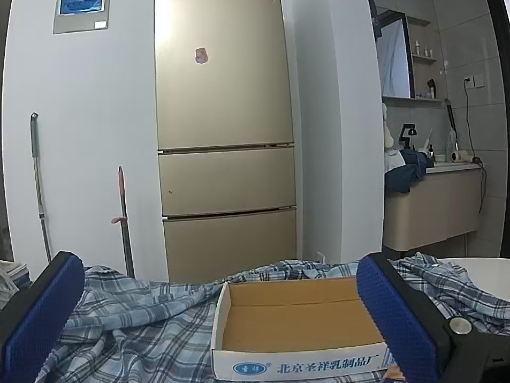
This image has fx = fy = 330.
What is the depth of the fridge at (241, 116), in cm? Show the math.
Physical span ~ 51.5 cm
Opposite edges: (157, 120), (291, 115)
Apparent span = sqrt((291 - 157)**2 + (120 - 115)**2) = 134 px
Distance from the camera = focal length * physical span / apparent span = 330 * 51.5 / 134 = 126.8 cm
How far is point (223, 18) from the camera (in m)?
1.213
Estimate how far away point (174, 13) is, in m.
1.185
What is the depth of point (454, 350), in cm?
5.2
